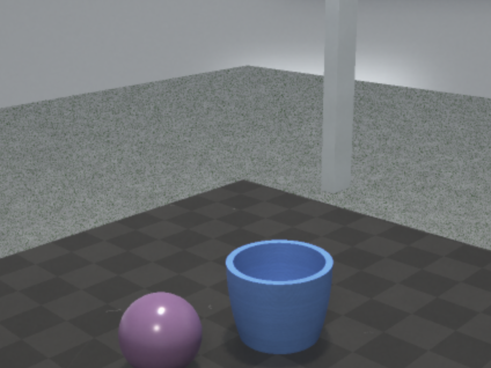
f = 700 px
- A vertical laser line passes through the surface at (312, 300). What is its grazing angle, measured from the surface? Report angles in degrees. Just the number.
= 4
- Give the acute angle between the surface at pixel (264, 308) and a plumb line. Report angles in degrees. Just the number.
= 5
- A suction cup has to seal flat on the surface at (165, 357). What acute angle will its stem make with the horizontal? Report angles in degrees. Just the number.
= 3
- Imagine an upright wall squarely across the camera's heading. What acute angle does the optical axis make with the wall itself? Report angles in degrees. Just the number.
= 72
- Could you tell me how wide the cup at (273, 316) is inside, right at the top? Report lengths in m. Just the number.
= 0.047
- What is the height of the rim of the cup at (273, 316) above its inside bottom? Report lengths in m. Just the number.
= 0.037
